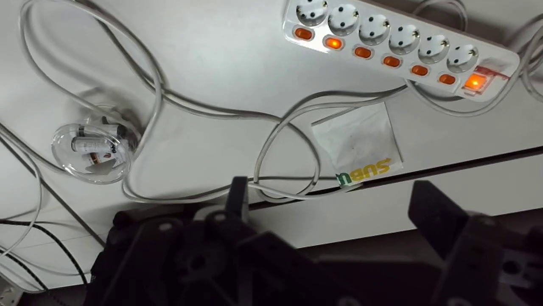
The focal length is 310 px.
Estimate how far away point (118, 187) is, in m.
0.632
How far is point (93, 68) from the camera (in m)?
0.481
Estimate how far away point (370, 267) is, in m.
0.094
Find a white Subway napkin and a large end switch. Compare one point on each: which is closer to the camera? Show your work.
White Subway napkin: at (356, 142), depth: about 55.0 cm
Large end switch: at (475, 82), depth: about 43.5 cm
Compare the depths: 43.5 < 55.0
Closer to the camera: large end switch
